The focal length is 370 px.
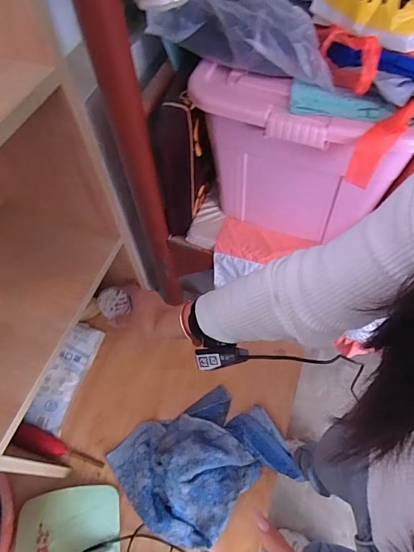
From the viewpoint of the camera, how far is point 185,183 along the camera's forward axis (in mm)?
977

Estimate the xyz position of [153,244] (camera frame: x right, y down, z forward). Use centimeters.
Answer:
(-16.5, -9.7, 112.9)

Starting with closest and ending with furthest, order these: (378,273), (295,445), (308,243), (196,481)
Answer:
(378,273) → (196,481) → (308,243) → (295,445)

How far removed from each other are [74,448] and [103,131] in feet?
2.202

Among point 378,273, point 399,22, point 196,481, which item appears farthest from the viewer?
point 399,22

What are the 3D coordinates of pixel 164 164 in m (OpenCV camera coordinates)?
(-0.104, -0.274, 0.895)

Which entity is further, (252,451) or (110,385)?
(110,385)

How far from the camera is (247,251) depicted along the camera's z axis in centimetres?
103.3

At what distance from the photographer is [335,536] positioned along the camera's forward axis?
1105 mm

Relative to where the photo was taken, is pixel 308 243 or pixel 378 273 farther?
pixel 308 243

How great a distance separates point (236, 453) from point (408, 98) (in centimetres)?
67.0

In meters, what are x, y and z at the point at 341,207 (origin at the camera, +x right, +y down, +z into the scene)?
(0.328, -0.167, 0.894)

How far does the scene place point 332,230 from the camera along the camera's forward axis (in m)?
0.978

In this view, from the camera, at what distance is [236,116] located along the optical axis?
0.732 meters

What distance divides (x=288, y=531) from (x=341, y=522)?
169mm

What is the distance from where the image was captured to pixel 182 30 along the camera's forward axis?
0.750 metres

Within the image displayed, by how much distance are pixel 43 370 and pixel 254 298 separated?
261mm

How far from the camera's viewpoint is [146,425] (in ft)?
2.021

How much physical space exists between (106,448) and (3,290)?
1.029 feet

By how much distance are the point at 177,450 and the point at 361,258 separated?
1.353ft

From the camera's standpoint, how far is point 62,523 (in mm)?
529

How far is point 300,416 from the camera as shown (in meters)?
1.281

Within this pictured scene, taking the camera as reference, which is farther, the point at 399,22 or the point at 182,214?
the point at 182,214
